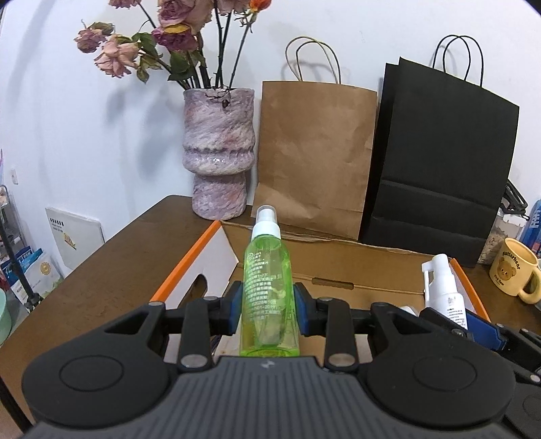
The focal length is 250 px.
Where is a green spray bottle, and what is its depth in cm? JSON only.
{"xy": [269, 330], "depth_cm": 11.7}
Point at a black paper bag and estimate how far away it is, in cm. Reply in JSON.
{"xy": [444, 137], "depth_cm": 30.6}
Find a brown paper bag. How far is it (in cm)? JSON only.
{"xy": [316, 130], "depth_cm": 39.8}
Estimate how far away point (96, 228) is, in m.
0.732
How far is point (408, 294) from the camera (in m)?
0.312
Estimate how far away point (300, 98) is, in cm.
39.0
